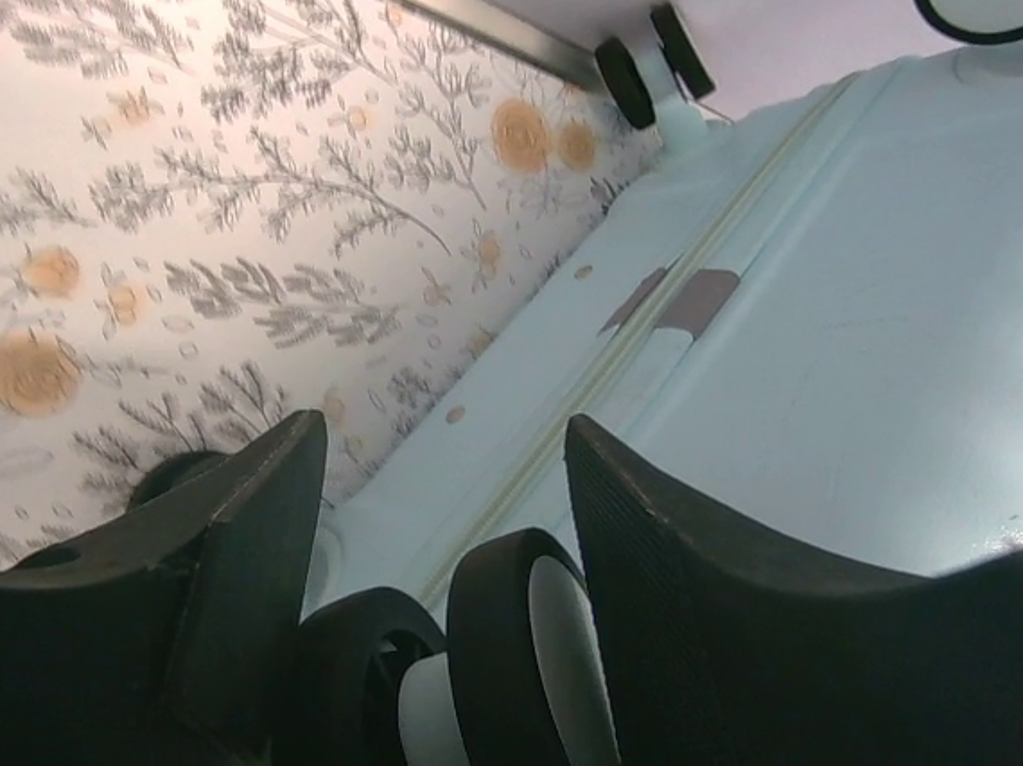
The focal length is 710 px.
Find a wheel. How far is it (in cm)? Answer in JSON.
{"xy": [612, 56], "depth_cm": 37.5}
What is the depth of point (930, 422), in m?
0.208
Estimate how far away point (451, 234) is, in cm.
34.5
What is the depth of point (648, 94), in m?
0.380
